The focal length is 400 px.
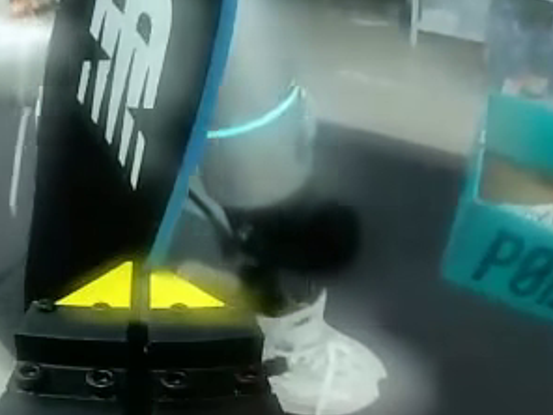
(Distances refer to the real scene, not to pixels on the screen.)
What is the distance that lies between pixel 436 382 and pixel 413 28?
9.169 feet

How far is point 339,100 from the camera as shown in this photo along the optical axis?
7.389 feet

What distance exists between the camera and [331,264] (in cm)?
59.0

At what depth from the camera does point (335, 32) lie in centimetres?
291.0

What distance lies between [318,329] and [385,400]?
0.148 m

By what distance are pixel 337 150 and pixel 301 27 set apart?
261.7 cm

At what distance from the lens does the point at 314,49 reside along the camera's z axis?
2724 millimetres

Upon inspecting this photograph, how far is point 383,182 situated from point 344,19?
2.838 m

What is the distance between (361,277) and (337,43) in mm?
2558

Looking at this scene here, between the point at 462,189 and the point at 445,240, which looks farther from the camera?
the point at 462,189

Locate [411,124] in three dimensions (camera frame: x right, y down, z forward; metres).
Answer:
(0.769, -0.406, 2.075)

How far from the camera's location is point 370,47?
269.8 cm

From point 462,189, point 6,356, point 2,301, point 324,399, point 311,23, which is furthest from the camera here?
point 311,23

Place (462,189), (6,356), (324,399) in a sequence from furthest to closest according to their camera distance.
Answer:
(6,356) → (462,189) → (324,399)

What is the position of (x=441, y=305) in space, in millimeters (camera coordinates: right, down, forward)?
(246, 148, 529)

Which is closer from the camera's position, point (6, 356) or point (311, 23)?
point (6, 356)

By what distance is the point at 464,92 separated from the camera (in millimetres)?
2270

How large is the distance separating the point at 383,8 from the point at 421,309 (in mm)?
3363

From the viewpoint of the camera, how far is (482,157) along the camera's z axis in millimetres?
494

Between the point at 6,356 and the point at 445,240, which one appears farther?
the point at 6,356

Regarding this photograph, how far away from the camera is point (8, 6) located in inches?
135.61

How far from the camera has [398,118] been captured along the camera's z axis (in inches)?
83.20

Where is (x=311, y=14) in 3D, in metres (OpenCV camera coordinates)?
(0.386, -1.649, 3.199)
